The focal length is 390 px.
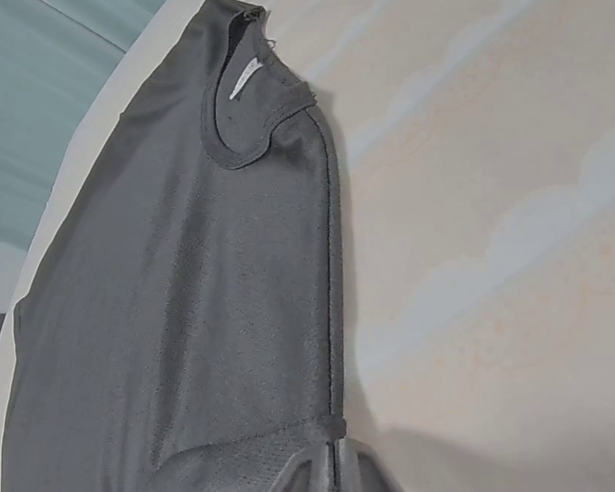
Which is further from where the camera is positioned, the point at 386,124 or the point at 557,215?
the point at 386,124

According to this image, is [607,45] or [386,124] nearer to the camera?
[607,45]

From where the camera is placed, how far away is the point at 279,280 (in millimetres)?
145

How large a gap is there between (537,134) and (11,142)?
7.730 feet

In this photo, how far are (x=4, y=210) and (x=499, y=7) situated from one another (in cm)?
274.2

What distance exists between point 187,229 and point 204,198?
2.1cm

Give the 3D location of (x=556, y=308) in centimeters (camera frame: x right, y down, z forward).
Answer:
(5.7, 1.4, 7.8)

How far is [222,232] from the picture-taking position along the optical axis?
190 millimetres

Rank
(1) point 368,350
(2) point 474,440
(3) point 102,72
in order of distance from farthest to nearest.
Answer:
(3) point 102,72 > (1) point 368,350 > (2) point 474,440

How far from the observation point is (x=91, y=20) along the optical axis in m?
1.369

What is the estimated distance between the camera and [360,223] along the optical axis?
132 mm

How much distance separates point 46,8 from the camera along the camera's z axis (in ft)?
4.198

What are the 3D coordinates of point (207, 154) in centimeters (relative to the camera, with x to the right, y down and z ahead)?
(-6.4, -5.8, 24.1)

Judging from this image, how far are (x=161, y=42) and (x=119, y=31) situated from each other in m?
1.083

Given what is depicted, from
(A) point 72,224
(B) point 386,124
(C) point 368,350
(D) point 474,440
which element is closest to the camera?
(D) point 474,440

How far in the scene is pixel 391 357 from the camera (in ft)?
0.344

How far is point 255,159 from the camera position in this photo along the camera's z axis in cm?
19.4

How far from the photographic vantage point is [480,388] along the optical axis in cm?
8.4

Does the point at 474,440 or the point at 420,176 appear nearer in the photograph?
the point at 474,440

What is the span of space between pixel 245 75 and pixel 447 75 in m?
0.162

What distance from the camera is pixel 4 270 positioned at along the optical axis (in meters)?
2.155

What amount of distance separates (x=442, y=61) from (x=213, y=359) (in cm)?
14.6

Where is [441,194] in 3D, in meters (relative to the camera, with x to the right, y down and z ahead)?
(0.040, -0.016, 0.112)
